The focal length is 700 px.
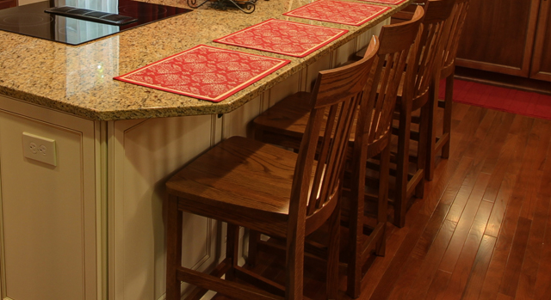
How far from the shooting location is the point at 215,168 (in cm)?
213

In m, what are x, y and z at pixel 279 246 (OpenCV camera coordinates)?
(0.01, 0.40, 2.91)

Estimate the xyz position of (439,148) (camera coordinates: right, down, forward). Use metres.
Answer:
(0.87, -0.01, 3.83)

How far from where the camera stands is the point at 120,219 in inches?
74.8

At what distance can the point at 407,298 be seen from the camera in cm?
267

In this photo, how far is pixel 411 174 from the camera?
3.55 m

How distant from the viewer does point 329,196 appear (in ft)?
6.93

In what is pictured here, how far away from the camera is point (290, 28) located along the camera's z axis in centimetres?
266

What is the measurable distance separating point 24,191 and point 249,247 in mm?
1062

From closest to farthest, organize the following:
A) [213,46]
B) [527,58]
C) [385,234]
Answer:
[213,46], [385,234], [527,58]

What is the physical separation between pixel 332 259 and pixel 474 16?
3.55 m

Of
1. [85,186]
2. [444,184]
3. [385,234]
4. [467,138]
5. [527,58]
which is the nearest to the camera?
[85,186]

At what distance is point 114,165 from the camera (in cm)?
180

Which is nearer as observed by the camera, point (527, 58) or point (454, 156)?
point (454, 156)

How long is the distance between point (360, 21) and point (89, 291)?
5.12 feet

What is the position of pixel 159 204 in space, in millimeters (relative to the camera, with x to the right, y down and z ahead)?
(-350, 164, 2092)

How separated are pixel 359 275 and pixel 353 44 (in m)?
1.50

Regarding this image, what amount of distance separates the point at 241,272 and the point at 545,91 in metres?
3.63

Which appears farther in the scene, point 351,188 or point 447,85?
point 447,85

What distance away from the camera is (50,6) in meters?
2.82

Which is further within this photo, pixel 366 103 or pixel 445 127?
pixel 445 127

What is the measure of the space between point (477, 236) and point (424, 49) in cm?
85

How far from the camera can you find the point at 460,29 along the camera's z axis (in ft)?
11.9
